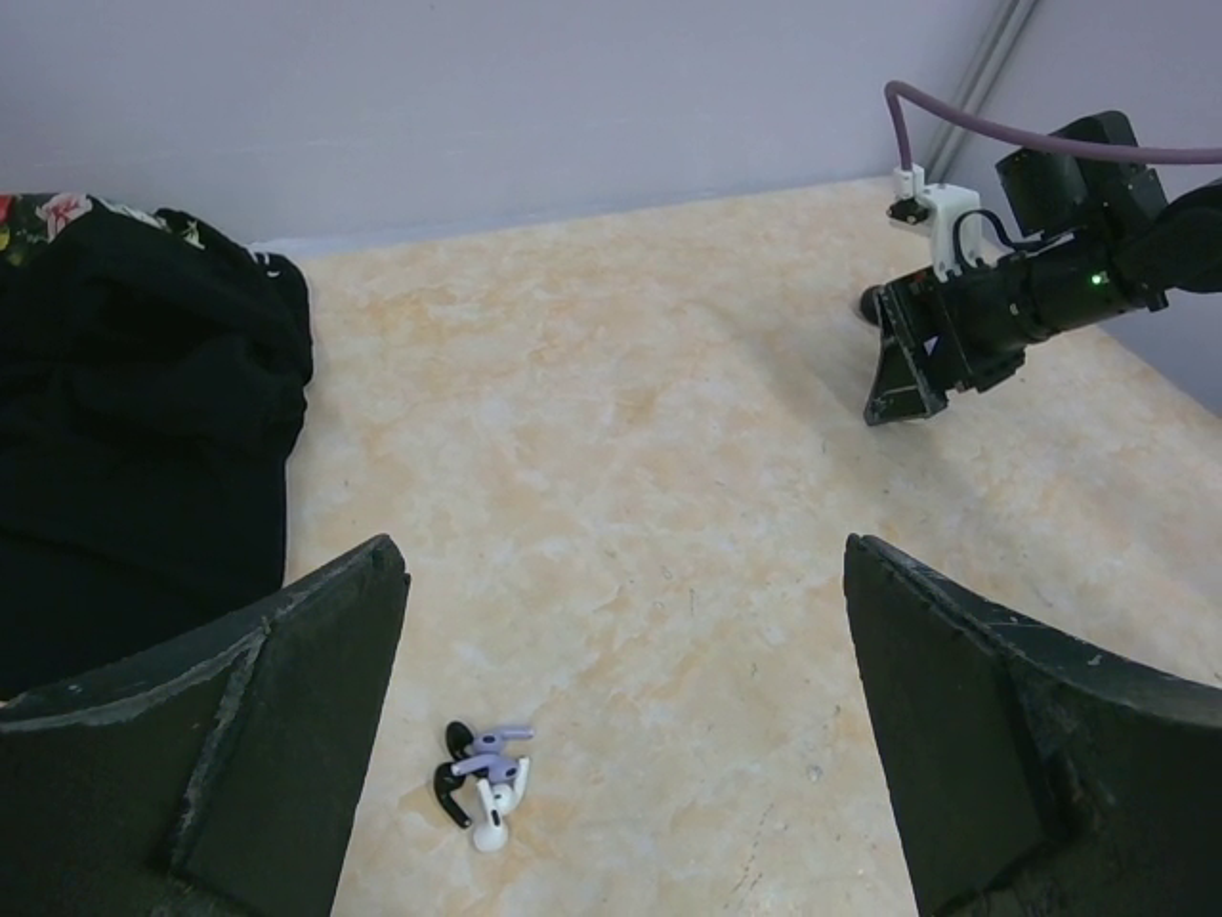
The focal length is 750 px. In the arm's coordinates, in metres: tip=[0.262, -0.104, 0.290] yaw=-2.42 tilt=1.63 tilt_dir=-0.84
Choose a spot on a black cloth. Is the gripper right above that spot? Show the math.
Black cloth: at (155, 352)
Going straight down, the gripper lands at: (544, 905)
Error right in the picture ~ -0.262 m
Error up in the picture ~ 0.265 m
Picture right, in the arm's axes = (cos(yaw), sin(yaw)) = (cos(-2.42), sin(-2.42)) = (-0.751, -0.661)
Picture up, in the arm's axes = (-sin(yaw), cos(yaw)) = (0.661, -0.751)
Move = error right * picture right + error up * picture up = -0.262 * (-0.751, -0.661) + 0.265 * (0.661, -0.751) = (0.372, -0.026) m
Goal = tip + move = (0.262, -0.104) + (0.372, -0.026) = (0.634, -0.130) m
Distance to move = sqrt(0.372**2 + (-0.026)**2) = 0.373 m
Lined up (within 0.02 m)? 0.373 >= 0.02, so no
